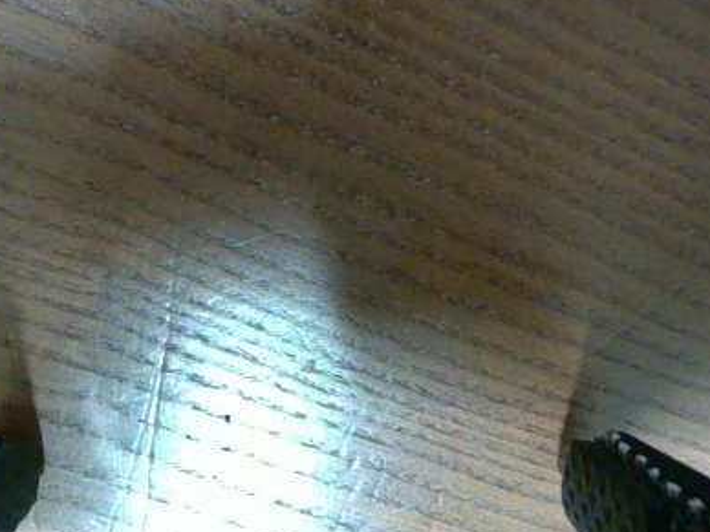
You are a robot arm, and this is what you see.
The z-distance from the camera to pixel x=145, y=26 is 71 millimetres.
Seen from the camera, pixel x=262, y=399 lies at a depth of 93 millimetres.
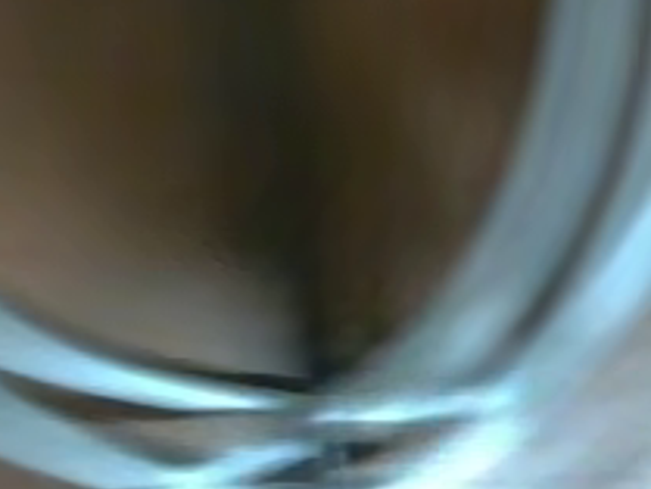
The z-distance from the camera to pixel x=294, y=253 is 109 millimetres.
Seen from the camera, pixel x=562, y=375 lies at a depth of 109 millimetres.
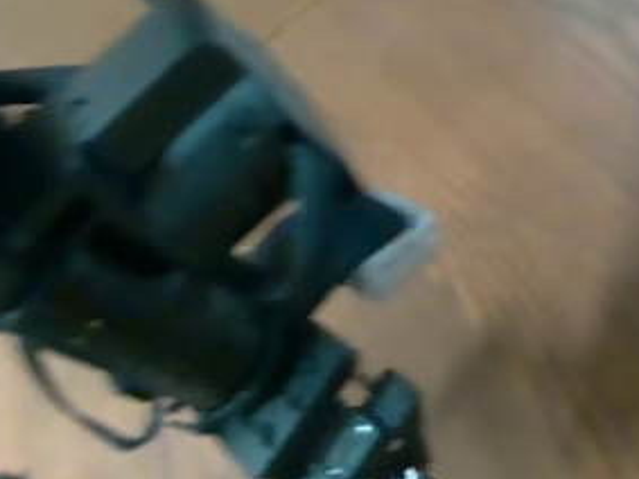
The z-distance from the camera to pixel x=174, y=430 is 577 millimetres.
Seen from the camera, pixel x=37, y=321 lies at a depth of 225 millimetres.
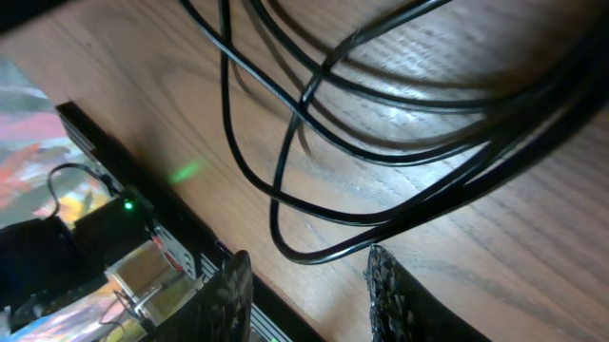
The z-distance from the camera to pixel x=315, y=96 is 142 millimetres.
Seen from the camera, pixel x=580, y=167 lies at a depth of 92 millimetres.
